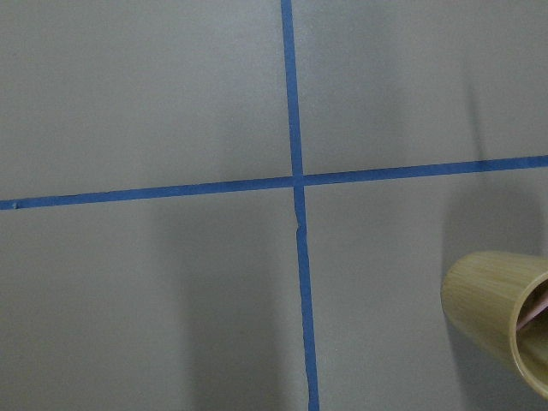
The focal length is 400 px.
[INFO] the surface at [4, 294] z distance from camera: 40.1 centimetres.
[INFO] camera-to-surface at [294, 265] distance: 37.3 centimetres.
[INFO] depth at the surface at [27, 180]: 40.2 centimetres.
